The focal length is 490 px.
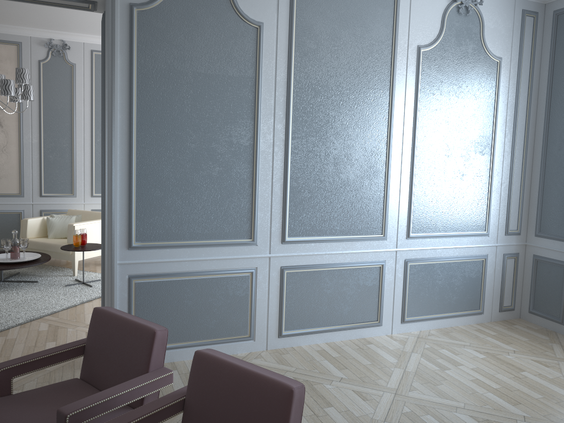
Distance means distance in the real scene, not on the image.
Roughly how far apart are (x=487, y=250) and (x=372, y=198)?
1221mm

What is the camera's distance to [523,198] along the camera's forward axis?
13.6ft

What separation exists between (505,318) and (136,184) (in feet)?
10.7

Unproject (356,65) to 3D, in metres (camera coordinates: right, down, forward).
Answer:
(0.52, -0.96, 3.42)

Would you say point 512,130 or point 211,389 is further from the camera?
point 512,130

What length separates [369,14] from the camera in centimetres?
342

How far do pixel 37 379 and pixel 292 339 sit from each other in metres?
1.61

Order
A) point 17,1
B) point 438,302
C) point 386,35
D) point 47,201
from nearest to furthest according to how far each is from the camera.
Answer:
point 17,1
point 386,35
point 438,302
point 47,201

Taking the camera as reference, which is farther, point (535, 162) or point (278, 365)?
point (535, 162)

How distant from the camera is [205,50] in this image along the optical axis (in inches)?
119

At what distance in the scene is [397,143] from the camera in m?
3.61

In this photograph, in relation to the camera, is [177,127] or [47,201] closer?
[177,127]

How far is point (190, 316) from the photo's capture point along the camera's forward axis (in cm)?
314

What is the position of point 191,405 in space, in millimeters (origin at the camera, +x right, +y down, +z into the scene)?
(-317, 707, 1708)

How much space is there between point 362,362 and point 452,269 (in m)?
1.21

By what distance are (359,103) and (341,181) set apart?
569 mm

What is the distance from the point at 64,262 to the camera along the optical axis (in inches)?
227

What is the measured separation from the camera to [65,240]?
5455mm

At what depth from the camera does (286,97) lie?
3241mm

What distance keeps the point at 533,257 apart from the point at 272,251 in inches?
92.2

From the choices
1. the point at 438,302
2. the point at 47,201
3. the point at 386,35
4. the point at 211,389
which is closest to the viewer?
the point at 211,389

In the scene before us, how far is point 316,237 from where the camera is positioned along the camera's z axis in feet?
11.2

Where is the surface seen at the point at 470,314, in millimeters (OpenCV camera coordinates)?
(1550, 917, 4025)
